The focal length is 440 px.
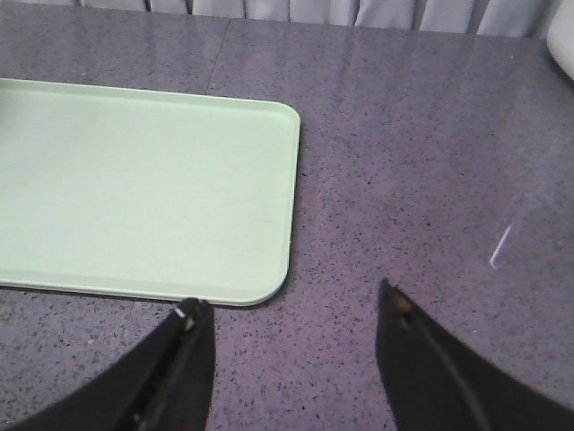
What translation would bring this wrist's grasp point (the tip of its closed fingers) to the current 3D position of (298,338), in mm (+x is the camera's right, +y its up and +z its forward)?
(7, -62, 196)

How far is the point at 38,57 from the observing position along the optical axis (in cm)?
56.1

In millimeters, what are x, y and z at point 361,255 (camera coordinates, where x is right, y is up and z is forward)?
(65, -42, 367)

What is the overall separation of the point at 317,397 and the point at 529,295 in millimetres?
189

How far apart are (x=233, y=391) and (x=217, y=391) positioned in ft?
0.034

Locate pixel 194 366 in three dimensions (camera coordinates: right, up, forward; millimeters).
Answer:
(-20, -35, 96)

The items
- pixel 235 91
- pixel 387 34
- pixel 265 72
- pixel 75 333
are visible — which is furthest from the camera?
pixel 387 34

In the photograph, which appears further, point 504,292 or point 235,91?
point 235,91

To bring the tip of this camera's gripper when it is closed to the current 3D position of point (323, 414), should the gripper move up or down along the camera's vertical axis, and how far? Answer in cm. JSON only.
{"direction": "down", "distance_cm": 9.9}

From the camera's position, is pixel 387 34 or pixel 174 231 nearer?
pixel 174 231

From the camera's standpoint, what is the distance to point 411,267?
0.361m

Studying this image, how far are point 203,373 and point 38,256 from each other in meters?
0.298

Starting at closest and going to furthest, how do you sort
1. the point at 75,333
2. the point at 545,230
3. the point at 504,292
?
the point at 75,333 → the point at 504,292 → the point at 545,230

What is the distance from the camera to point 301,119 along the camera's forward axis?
1.638 ft

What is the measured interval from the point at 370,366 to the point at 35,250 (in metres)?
0.269

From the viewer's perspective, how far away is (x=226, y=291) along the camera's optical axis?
0.333m

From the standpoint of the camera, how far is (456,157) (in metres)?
0.465

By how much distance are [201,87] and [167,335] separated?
1.575 ft

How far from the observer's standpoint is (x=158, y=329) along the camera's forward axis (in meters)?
0.094

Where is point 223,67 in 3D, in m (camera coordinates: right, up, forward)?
(-0.078, 0.176, 0.570)

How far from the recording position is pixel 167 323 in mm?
96

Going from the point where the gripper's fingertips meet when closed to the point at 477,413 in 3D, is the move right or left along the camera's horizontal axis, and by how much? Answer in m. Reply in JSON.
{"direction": "right", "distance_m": 0.024}

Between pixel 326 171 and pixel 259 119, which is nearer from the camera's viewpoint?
pixel 326 171

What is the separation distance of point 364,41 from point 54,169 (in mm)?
449

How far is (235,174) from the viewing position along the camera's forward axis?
424 mm

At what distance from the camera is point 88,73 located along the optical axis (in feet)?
1.775

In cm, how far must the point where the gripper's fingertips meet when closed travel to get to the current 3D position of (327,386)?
19.6
